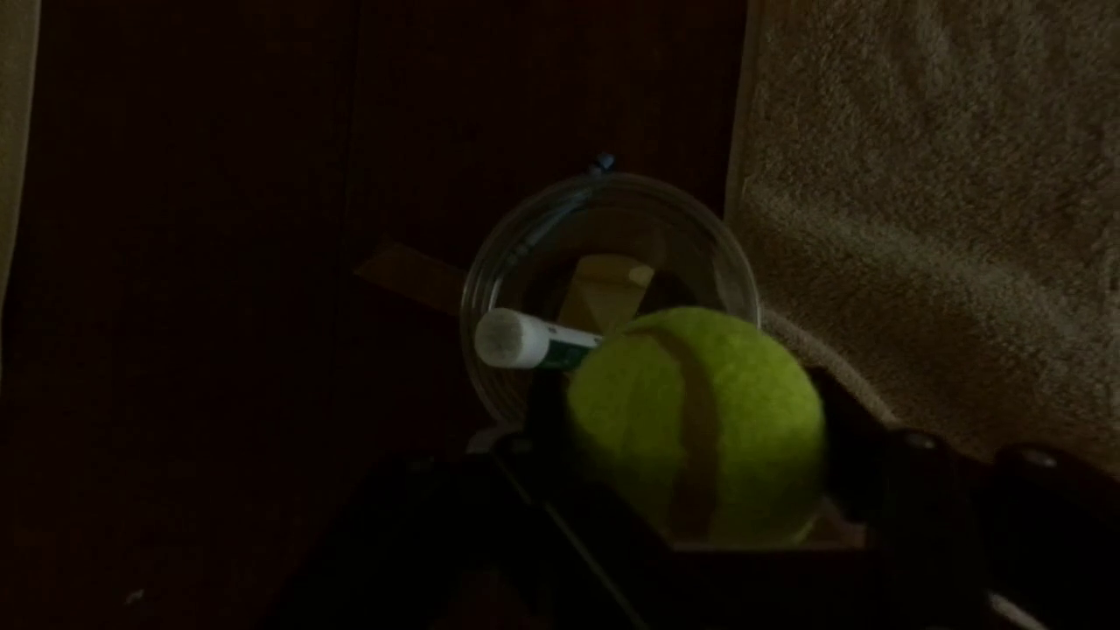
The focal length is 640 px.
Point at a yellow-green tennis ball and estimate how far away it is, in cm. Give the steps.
Location: (694, 403)
Opposite edges: (573, 422), (823, 430)
Size in the image = √((823 − 573)² + (430 − 422)²) = 250 px
True size ≈ 5.3 cm
Depth = focal length × true size ÷ size in the image = 640 × 5.3 ÷ 250 = 13.6 cm
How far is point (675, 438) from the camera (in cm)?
12.8
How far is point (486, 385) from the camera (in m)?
0.21
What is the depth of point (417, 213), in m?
0.32
